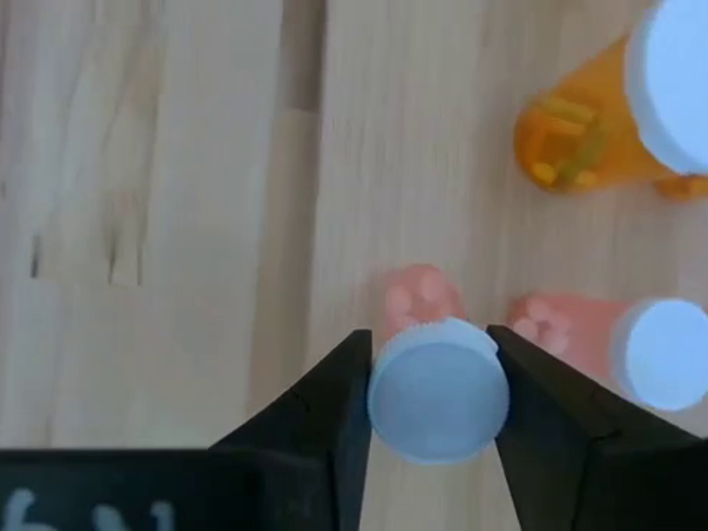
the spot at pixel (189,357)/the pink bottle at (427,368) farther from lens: spot at pixel (189,357)
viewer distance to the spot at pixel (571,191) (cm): 16.5
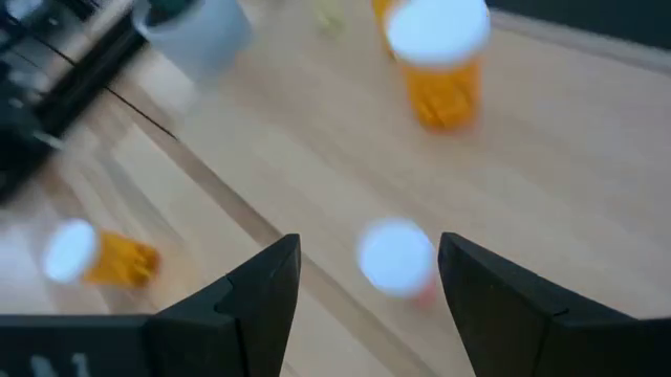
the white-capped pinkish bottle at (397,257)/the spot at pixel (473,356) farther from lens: white-capped pinkish bottle at (397,257)
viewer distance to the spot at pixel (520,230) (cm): 16.9
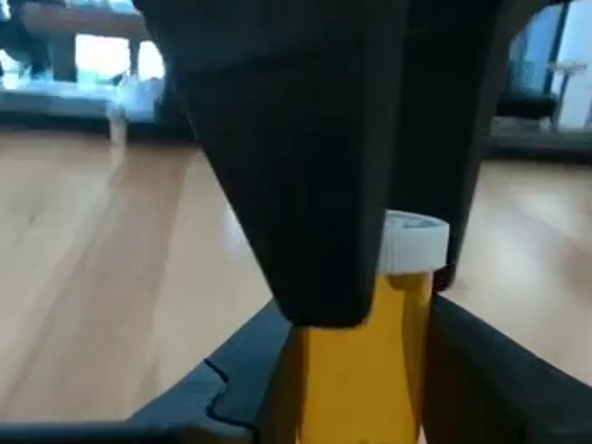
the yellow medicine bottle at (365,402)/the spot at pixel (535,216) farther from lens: spot at pixel (535,216)
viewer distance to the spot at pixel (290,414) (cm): 8.4
